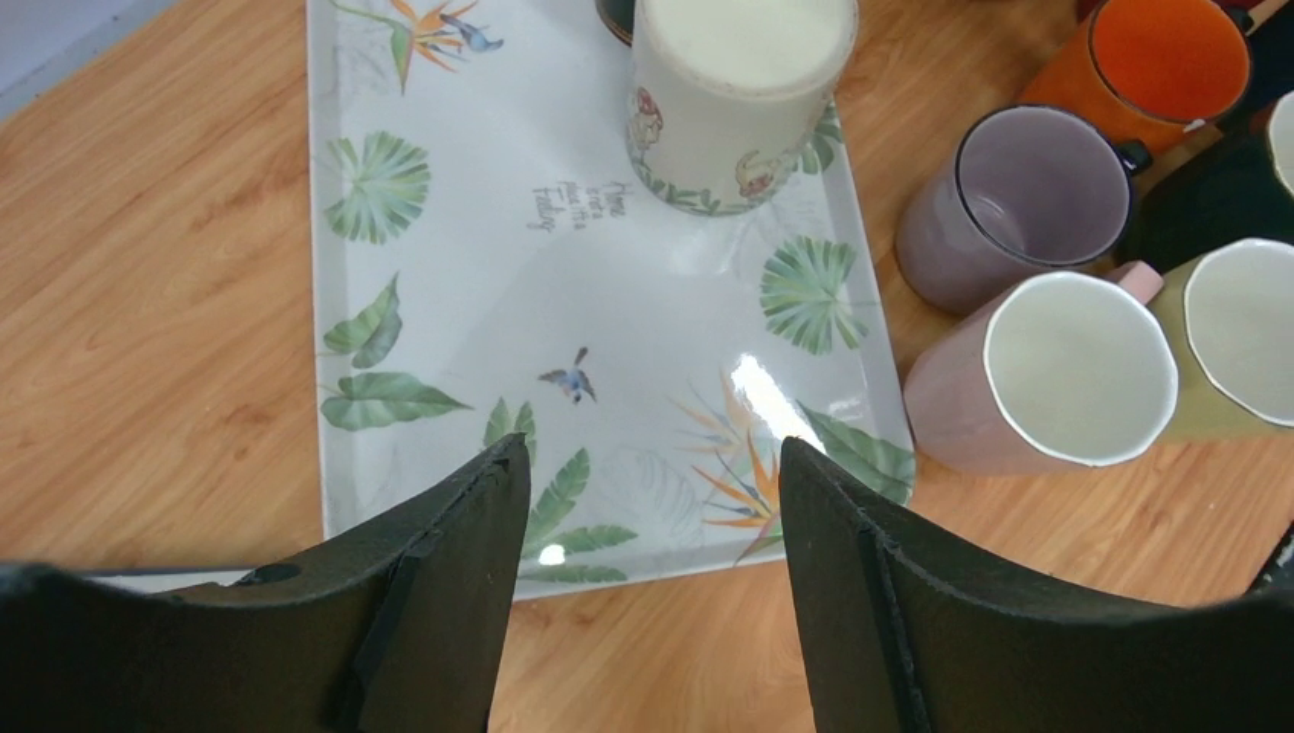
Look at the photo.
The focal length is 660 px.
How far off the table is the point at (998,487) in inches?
0.0 in
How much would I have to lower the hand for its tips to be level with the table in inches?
8.4 in
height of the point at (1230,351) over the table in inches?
4.2 in
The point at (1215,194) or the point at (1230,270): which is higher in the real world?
the point at (1230,270)
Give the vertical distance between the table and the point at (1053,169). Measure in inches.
2.3 in
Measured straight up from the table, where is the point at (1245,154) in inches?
4.0 in
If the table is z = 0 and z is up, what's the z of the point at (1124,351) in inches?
4.0 in
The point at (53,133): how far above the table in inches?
0.0 in
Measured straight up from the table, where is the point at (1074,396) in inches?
3.0 in
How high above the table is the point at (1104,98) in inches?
3.1 in
